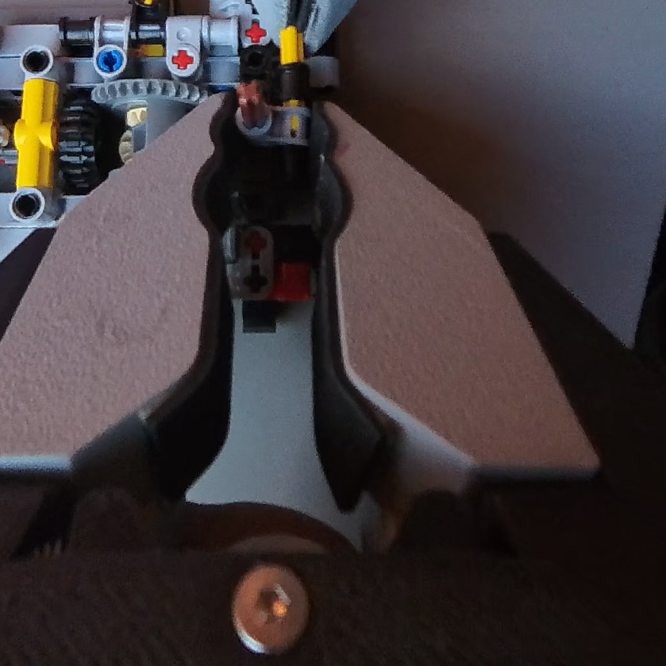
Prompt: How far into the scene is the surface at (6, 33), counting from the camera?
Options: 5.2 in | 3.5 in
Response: 5.2 in

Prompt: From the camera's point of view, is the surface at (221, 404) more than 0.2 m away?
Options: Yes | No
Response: No

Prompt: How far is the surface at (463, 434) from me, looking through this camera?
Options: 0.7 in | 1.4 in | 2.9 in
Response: 2.9 in

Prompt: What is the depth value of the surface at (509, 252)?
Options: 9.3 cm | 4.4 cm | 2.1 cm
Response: 9.3 cm

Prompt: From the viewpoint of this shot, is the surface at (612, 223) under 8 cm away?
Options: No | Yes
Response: No

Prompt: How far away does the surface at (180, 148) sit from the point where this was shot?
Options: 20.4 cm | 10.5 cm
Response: 10.5 cm

